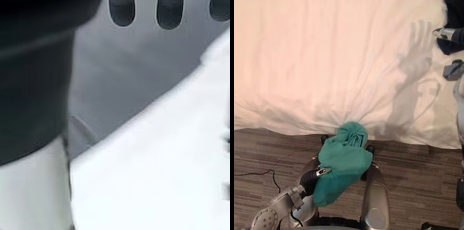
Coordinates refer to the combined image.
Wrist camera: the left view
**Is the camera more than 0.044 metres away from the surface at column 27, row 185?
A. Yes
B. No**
A. Yes

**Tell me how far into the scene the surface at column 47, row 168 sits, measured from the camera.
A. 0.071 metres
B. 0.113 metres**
A. 0.071 metres

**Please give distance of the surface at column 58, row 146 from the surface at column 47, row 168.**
0.005 metres.

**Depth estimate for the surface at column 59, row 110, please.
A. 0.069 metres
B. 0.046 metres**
A. 0.069 metres

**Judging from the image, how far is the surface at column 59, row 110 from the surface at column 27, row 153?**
0.011 metres.

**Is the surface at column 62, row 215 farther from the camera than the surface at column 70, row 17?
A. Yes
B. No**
A. Yes

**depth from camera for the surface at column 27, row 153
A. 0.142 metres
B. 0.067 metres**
B. 0.067 metres

